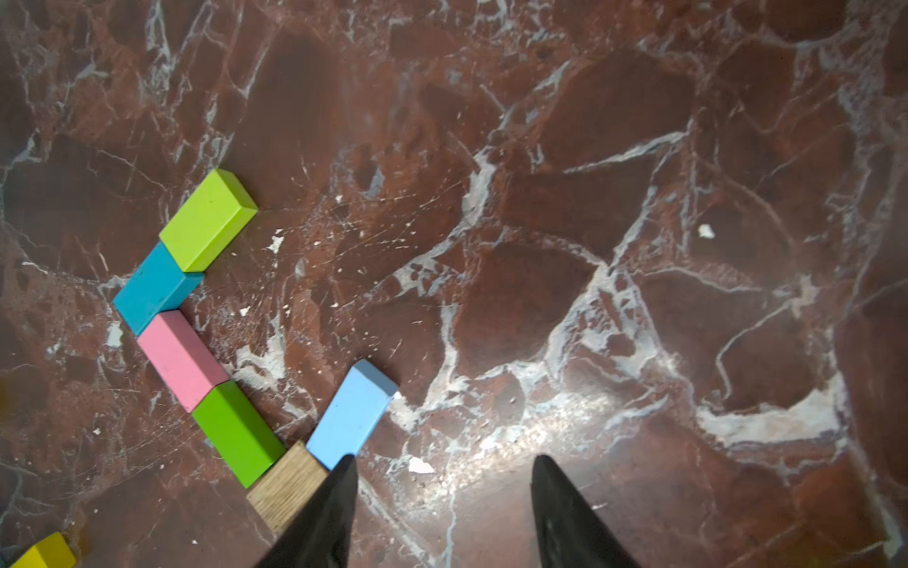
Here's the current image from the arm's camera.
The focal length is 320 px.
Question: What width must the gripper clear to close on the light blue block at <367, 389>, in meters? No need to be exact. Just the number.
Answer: 0.03

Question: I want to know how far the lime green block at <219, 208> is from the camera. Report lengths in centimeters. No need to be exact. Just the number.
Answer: 20

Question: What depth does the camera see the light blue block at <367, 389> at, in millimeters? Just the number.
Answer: 187

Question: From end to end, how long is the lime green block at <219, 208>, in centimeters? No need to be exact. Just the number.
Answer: 6

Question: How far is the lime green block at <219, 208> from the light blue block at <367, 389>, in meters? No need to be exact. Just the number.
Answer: 0.14

